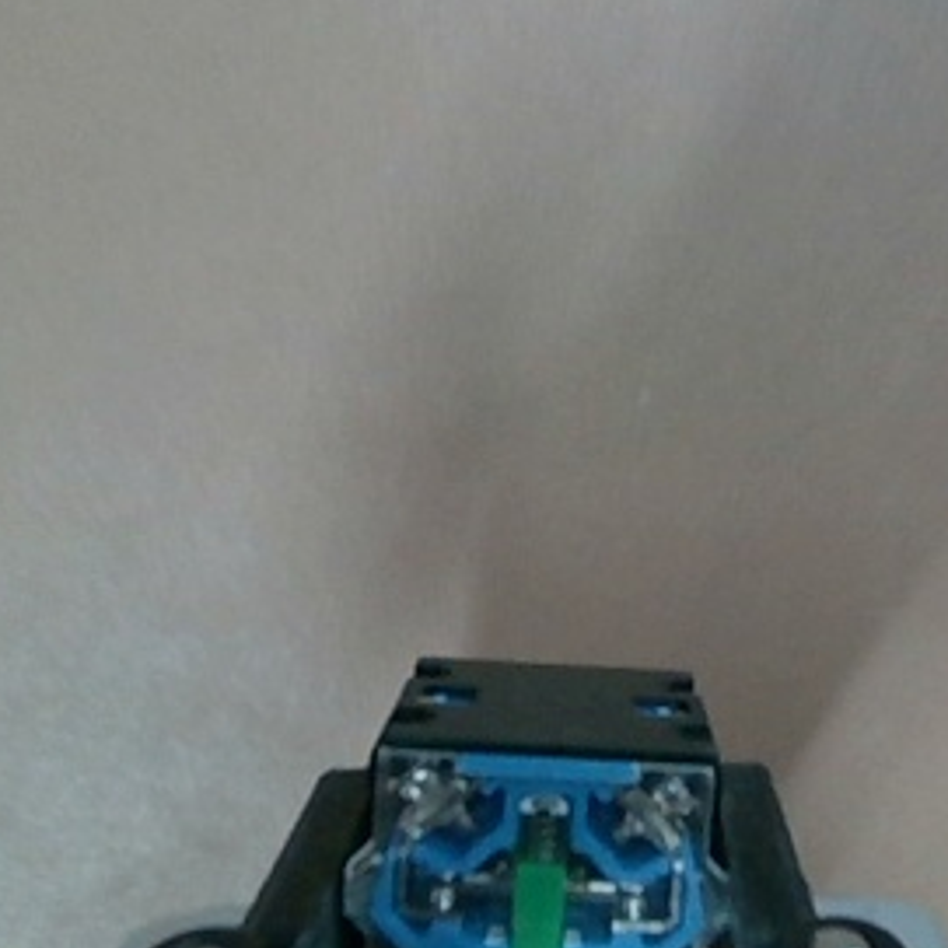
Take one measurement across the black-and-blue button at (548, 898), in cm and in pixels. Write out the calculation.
True span ≈ 3.7 cm
Edge pixels: (347, 894), (725, 902)
Span in pixels = √((725 − 347)² + (902 − 894)²) = 378 px
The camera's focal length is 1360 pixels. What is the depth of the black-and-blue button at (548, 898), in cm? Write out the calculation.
Distance from the camera = focal length × true span ÷ span in pixels = 1360 × 3.7 ÷ 378 = 13.3 cm
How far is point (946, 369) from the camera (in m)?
0.187
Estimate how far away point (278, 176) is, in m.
0.180
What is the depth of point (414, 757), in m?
0.128
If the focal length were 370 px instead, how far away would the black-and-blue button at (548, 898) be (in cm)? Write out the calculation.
Distance from the camera = focal length × true span ÷ span in pixels = 370 × 3.7 ÷ 378 = 3.6 cm
